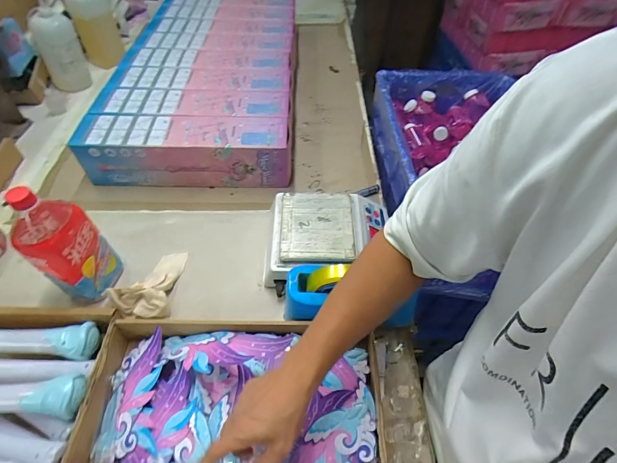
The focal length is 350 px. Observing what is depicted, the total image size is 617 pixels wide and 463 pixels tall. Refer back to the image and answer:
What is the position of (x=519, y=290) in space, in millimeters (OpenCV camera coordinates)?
(158, 44, 262)

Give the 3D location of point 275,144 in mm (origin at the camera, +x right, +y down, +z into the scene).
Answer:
(-64, -169, 679)

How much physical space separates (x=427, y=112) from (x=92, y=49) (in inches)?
37.02

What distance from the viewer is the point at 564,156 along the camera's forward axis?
7.72 inches

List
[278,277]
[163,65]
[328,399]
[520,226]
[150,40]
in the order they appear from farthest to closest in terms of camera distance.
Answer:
[150,40] > [163,65] > [278,277] > [328,399] > [520,226]

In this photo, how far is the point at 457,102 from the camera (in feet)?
3.154

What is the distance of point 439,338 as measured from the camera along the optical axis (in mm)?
1015

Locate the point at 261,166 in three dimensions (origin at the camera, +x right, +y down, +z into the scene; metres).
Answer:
(-0.095, -0.132, 0.708)

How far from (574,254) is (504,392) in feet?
0.498

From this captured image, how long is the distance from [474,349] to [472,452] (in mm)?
88

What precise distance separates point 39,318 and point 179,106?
1.515ft

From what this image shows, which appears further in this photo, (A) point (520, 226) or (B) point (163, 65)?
(B) point (163, 65)

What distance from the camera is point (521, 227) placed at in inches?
9.27

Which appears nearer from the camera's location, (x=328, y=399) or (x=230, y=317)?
(x=328, y=399)

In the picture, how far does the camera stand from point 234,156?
2.243 ft

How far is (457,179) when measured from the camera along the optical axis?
282mm

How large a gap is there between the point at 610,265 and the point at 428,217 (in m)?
0.154

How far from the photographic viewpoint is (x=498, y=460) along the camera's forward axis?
28.5 centimetres

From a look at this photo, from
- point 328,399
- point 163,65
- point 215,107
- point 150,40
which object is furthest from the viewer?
point 150,40

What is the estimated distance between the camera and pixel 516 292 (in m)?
0.266

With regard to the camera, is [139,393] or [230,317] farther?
[230,317]

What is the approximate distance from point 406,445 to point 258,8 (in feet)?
3.752

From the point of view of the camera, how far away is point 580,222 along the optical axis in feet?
0.664
